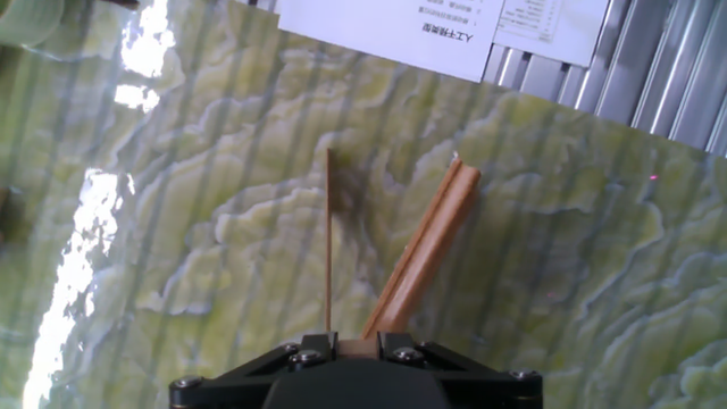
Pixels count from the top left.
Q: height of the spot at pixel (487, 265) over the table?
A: 0 millimetres.
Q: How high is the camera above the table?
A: 531 millimetres.
